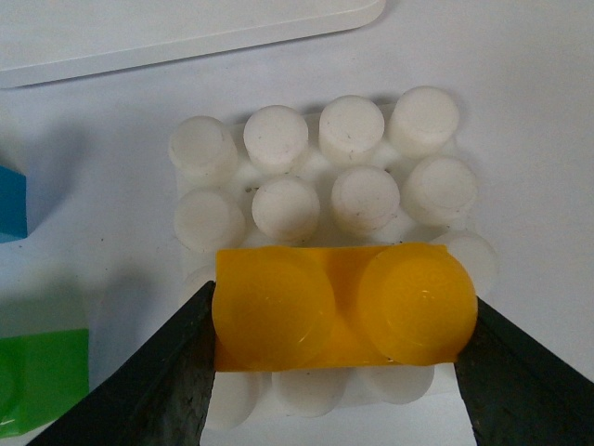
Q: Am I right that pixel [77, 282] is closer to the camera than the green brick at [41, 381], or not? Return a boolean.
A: False
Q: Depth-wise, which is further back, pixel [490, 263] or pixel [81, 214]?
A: Pixel [81, 214].
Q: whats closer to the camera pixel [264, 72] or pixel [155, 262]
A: Pixel [155, 262].
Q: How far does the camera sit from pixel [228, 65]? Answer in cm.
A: 18.8cm.
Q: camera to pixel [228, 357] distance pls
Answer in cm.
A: 8.5cm.
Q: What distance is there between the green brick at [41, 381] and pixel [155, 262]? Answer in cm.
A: 5.8cm.
